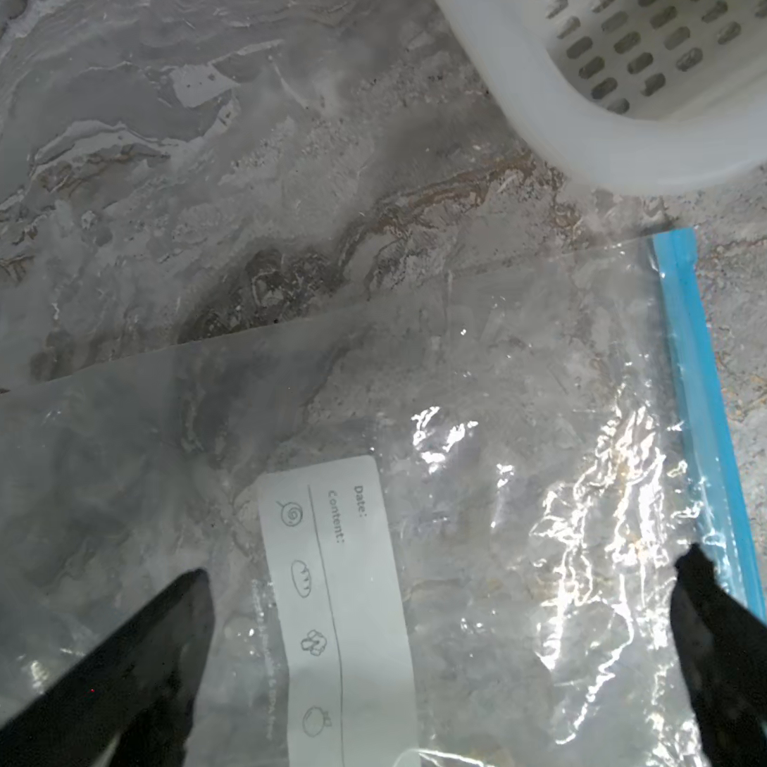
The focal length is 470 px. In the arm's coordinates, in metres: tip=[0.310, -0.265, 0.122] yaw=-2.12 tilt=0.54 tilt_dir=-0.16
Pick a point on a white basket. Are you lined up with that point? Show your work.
White basket: at (649, 86)
Where the gripper would land: (497, 463)
Gap right in the picture ≈ 0.063 m
Gap up in the picture ≈ 0.144 m
Picture right, in the arm's axes = (cos(yaw), sin(yaw)) = (cos(-2.12), sin(-2.12)) = (-0.522, -0.853)
Picture up, in the arm's axes = (-sin(yaw), cos(yaw)) = (0.853, -0.522)
Move = gap right · picture right + gap up · picture up = 0.063 · (-0.522, -0.853) + 0.144 · (0.853, -0.522) = (0.090, -0.129) m
Goal = tip + move = (0.310, -0.265) + (0.090, -0.129) = (0.400, -0.394) m
Distance to move = √(0.090² + (-0.129)²) = 0.157 m
Lined up (within 0.02 m)? 0.157 ≥ 0.02, so no
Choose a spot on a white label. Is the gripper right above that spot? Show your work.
White label: at (321, 506)
Where the gripper would land: (497, 463)
Gap right in the picture ≈ -0.081 m
Gap up in the picture ≈ -0.020 m
Picture right, in the arm's axes = (cos(yaw), sin(yaw)) = (cos(-2.12), sin(-2.12)) = (-0.522, -0.853)
Picture up, in the arm's axes = (-sin(yaw), cos(yaw)) = (0.853, -0.522)
Move = gap right · picture right + gap up · picture up = -0.081 · (-0.522, -0.853) + (-0.020) · (0.853, -0.522) = (0.025, 0.080) m
Goal = tip + move = (0.310, -0.265) + (0.025, 0.080) = (0.335, -0.185) m
Distance to move = √(0.025² + 0.080²) = 0.084 m
Lined up (within 0.02 m)? 0.084 ≥ 0.02, so no
